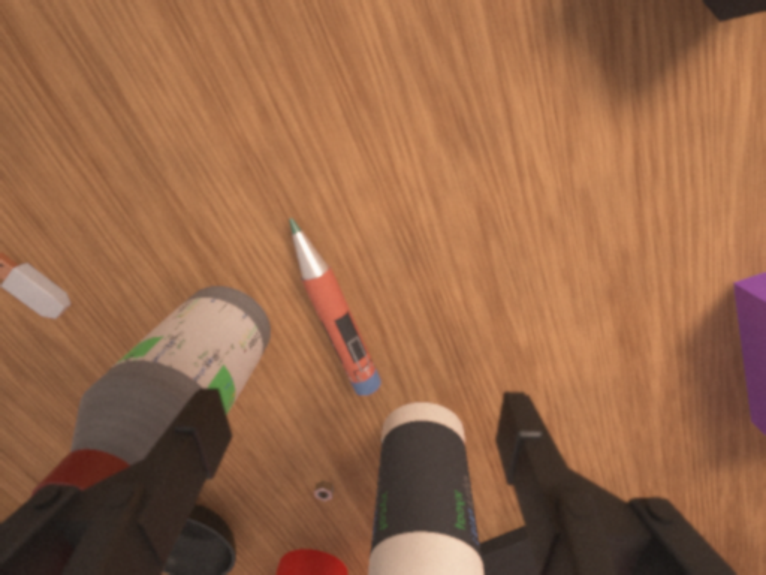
Q1. Should the TCP slide left or right to align with the bowl at (202, 545)? Answer in JSON.
A1. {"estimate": "left"}

Q2. Which is nearer to the fingertips of the gripper, the plug at (33, 288) or pixel (457, 80)? Answer in JSON.
A2. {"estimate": "pixel (457, 80)"}

Q3. Does pointing the jaws straight at the nut at (323, 490) require an upward or a downward shift in the gripper camera image? Answer in JSON.
A3. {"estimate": "down"}

Q4. how far till the fingertips are even with the bottle at (163, 382)
Give it in inches. Answer in JSON.
A4. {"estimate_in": 1.4}

